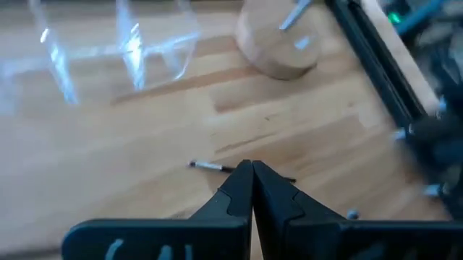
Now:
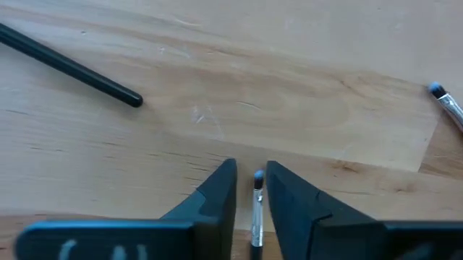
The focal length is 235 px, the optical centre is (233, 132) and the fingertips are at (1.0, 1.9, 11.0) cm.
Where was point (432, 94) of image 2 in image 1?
[191, 165]
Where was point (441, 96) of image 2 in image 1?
[195, 164]
